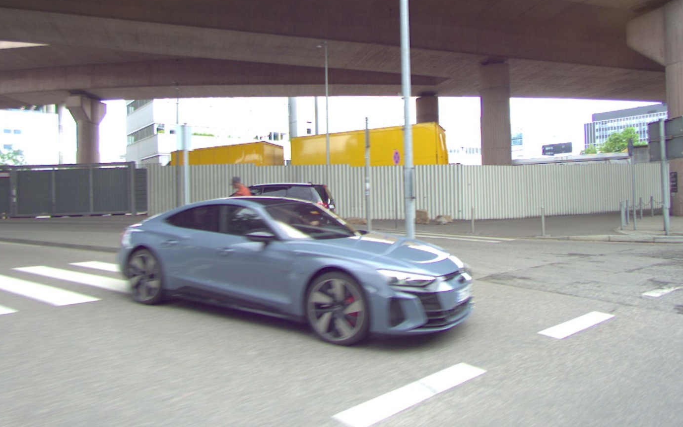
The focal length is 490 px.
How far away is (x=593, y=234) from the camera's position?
15433 millimetres

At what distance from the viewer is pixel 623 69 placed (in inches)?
1477

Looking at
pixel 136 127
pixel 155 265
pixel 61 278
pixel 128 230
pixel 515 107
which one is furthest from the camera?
pixel 136 127

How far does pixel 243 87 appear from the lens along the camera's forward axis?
39.7 meters

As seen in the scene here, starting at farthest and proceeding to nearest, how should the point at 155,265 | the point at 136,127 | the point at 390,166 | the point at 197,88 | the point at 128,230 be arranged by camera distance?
the point at 136,127, the point at 197,88, the point at 390,166, the point at 128,230, the point at 155,265

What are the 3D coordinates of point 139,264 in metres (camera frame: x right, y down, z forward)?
(-2.66, 0.64, 6.32)

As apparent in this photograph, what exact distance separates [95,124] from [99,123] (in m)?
0.61

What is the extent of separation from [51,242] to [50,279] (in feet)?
18.9

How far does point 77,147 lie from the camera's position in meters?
39.9

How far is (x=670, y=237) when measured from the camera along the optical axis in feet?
48.9

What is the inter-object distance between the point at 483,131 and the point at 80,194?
25.1m

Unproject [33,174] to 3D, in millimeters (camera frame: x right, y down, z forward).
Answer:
(-15030, -1798, 22939)

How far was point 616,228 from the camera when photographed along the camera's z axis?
1729 cm

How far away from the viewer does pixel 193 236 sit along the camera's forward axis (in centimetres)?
587

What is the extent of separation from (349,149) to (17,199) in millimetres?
16583

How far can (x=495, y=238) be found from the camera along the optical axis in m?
15.2

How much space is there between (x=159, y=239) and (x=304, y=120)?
66.0 meters

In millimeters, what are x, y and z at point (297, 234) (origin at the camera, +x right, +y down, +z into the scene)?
(-491, 223, 5346)

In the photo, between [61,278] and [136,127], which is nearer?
[61,278]

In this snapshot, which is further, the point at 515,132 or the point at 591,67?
the point at 591,67

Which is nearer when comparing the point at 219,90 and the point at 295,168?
the point at 295,168

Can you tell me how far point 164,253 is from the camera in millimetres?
6071

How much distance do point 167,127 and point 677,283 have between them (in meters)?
59.3
